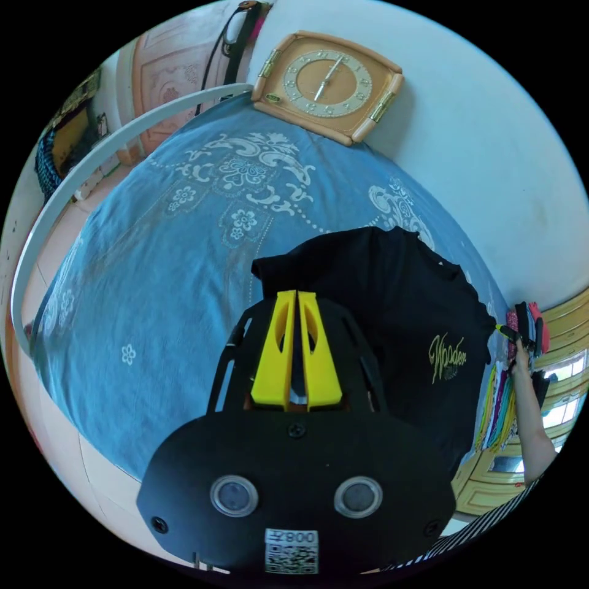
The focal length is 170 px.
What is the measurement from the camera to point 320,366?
73mm

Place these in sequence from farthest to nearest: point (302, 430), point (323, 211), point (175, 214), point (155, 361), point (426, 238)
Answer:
point (426, 238), point (323, 211), point (175, 214), point (155, 361), point (302, 430)

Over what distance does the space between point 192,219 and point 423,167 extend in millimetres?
920

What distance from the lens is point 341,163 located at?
1.345 feet

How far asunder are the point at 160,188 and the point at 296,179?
0.971 ft

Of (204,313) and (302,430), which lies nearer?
(302,430)

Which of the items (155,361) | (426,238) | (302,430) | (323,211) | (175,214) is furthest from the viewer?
(426,238)

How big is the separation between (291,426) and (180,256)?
272 millimetres

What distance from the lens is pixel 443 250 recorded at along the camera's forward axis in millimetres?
474

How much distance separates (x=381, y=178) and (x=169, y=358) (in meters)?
0.718

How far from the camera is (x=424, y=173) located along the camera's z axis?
535 mm

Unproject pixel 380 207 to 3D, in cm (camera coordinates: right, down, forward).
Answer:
(22.5, -25.2, 40.4)

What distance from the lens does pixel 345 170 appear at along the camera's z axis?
40.4cm

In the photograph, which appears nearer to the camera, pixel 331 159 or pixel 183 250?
pixel 183 250

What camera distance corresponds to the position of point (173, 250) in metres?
0.222

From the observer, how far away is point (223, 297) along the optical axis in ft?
0.760

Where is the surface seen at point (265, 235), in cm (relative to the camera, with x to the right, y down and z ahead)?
(-5.5, -10.7, 27.9)

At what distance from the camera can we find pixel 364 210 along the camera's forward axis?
37.6cm

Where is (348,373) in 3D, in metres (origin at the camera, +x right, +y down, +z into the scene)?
(0.022, 0.033, 0.069)

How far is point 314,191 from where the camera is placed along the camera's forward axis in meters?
0.343

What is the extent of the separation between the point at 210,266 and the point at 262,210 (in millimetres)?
143

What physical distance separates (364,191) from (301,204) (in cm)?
22.1

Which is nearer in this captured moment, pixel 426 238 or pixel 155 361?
pixel 155 361
